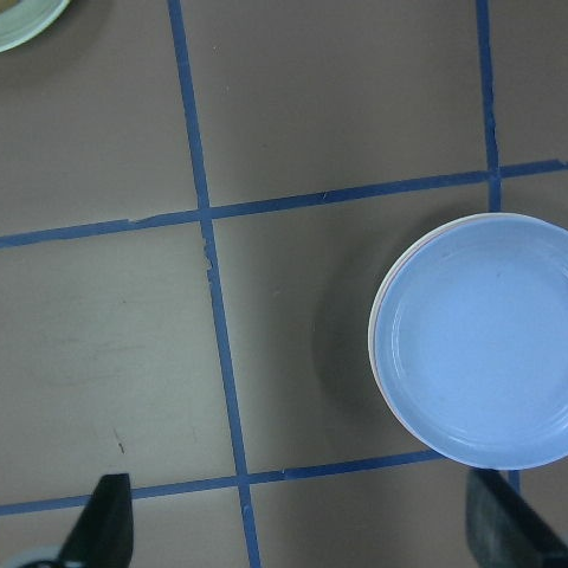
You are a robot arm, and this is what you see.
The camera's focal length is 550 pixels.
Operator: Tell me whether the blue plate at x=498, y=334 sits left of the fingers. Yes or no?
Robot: no
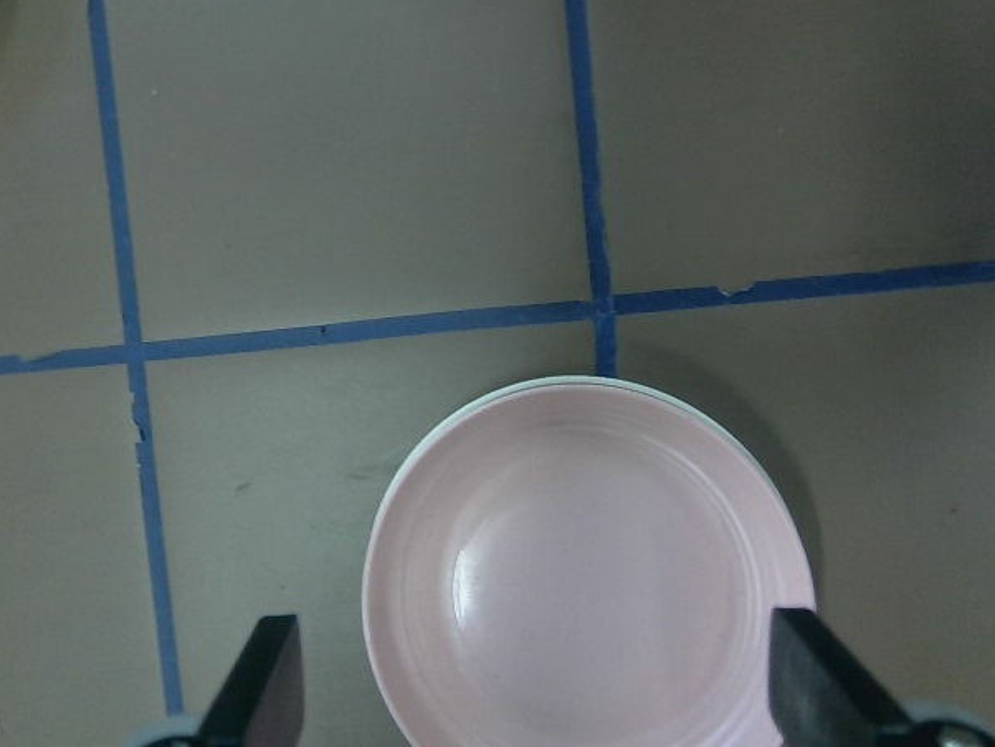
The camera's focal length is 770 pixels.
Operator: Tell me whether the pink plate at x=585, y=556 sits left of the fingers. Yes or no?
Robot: no
